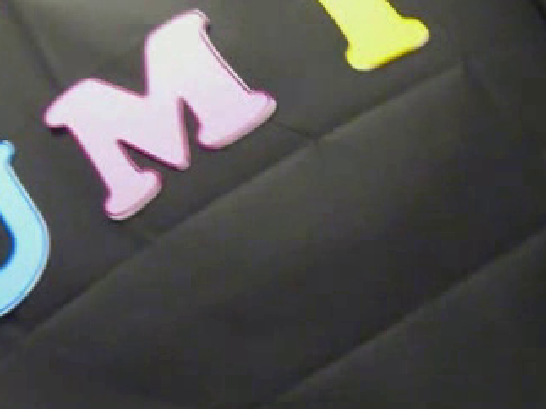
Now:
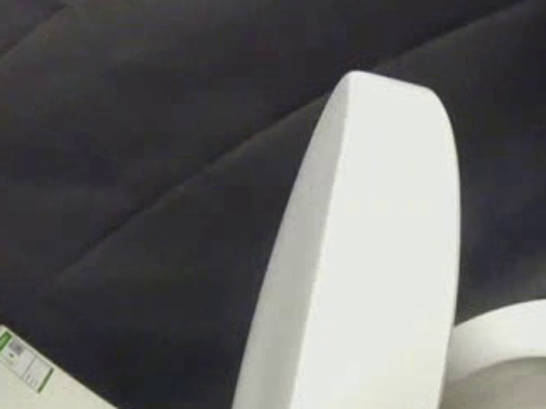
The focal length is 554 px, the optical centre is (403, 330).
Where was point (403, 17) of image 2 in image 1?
[440, 260]
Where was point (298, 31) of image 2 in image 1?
[352, 277]
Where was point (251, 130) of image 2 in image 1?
[318, 363]
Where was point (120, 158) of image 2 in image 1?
[208, 382]
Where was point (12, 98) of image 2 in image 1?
[109, 322]
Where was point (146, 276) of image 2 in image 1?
out of view
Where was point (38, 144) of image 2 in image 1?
[134, 364]
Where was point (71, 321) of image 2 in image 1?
out of view
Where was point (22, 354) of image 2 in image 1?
out of view
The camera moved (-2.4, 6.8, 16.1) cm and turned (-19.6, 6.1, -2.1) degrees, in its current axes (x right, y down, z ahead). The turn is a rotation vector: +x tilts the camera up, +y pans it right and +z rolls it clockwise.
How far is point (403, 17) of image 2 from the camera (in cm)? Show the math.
Same point in image 1: (440, 260)
Lens distortion: too large to triangulate
Estimated depth ≈ 67.9 cm
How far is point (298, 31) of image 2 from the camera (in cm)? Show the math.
Same point in image 1: (352, 277)
Lens distortion: too large to triangulate
Estimated depth ≈ 65.4 cm
